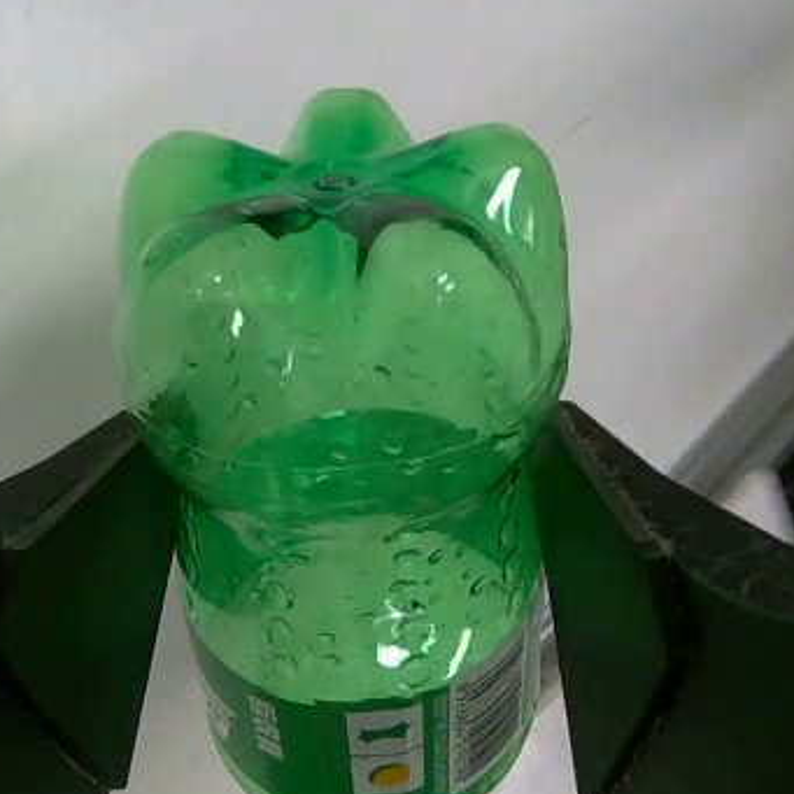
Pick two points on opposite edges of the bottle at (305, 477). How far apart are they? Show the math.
Real size ≈ 4.9 cm
Edges: (171, 477), (532, 477)
Apparent size = 532 − 171 = 361 px
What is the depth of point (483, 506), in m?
0.122
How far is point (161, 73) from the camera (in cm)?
25.9
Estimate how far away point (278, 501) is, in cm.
11.3
